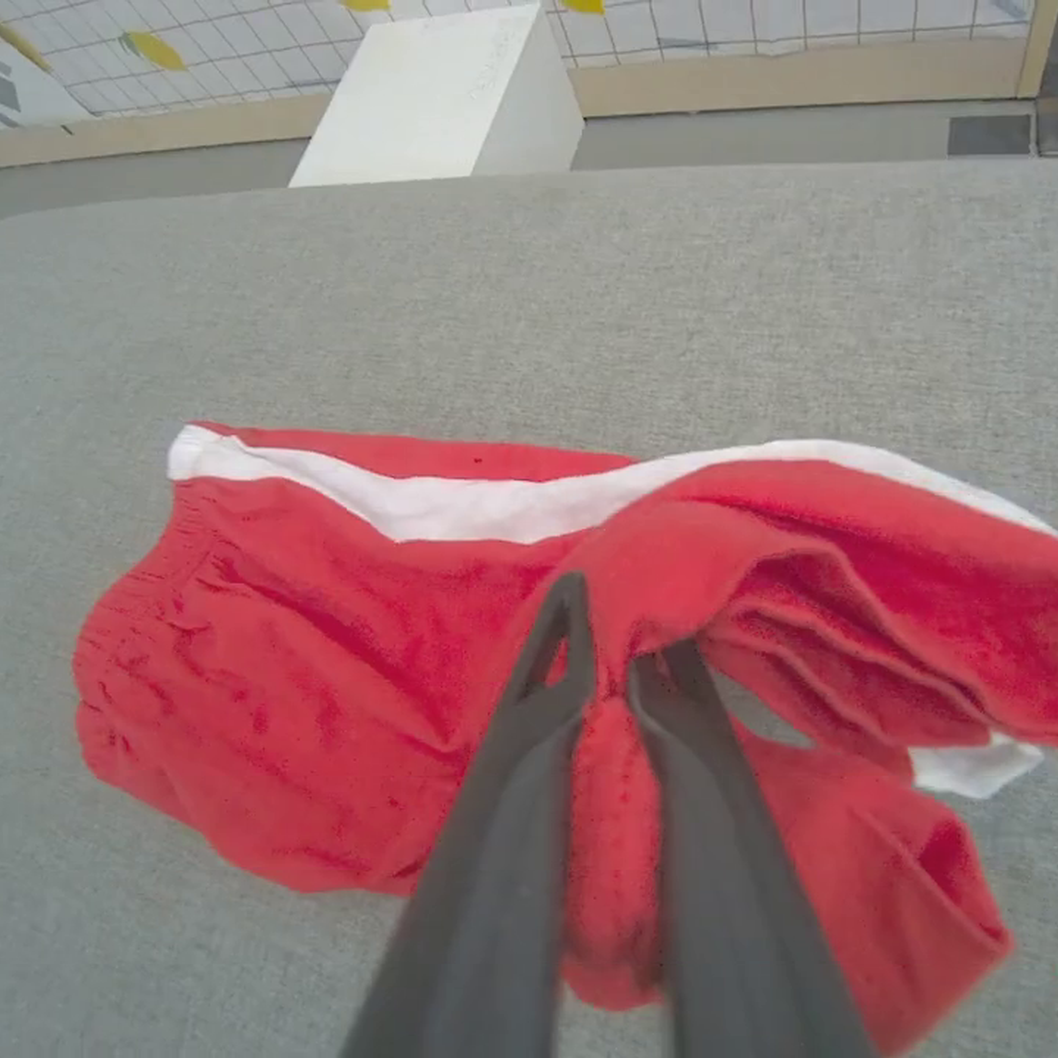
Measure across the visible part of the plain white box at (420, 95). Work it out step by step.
Physical span ≈ 26.4 cm
Opposite edges: (330, 101), (571, 87)
Apparent span = √((571 − 330)² + (101 − 87)²) = 241 px
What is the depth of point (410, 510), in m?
0.222
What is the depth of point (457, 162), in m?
0.683
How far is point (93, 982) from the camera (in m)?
0.239
